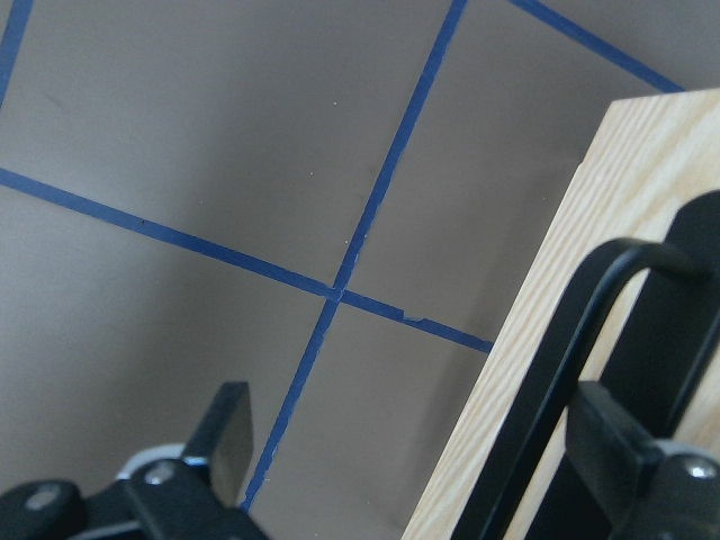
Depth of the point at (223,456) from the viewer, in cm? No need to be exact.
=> 12
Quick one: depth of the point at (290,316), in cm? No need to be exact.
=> 37
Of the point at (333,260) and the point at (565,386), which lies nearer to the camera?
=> point at (565,386)
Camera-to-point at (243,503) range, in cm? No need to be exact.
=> 40
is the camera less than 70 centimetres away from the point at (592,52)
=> yes
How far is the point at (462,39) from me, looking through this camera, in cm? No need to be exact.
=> 35
